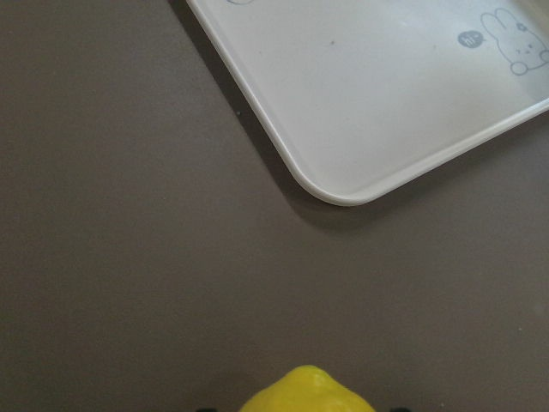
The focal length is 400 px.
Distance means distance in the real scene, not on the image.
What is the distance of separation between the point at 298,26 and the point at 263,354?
0.21 metres

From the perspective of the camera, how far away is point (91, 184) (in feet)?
0.64

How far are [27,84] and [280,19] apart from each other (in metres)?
0.16

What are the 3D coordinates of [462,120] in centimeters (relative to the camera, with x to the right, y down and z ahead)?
(12.9, -6.0, 27.4)

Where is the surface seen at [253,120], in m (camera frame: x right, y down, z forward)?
(-0.013, -0.051, 0.233)

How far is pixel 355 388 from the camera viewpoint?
0.620ft

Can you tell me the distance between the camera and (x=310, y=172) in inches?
8.96

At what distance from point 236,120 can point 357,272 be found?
10.9 cm

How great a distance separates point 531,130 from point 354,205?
0.17 metres

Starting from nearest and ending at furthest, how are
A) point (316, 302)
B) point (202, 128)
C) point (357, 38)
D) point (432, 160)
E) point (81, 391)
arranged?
point (81, 391), point (316, 302), point (202, 128), point (432, 160), point (357, 38)

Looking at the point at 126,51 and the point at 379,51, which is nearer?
the point at 126,51

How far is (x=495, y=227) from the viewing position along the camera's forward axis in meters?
0.25

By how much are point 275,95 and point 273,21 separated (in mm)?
60

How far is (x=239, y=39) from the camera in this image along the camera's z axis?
253 mm

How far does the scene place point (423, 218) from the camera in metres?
0.24

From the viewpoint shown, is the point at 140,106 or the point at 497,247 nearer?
the point at 140,106

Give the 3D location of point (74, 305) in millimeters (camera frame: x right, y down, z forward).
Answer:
(-87, 42, 173)

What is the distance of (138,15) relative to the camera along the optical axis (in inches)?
9.52

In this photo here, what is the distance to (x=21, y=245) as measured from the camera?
177mm

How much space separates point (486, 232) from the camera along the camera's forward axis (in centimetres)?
24.4

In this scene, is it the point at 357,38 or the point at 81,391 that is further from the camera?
the point at 357,38

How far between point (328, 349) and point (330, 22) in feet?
0.71

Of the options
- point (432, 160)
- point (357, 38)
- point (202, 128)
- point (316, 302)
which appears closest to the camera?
point (316, 302)
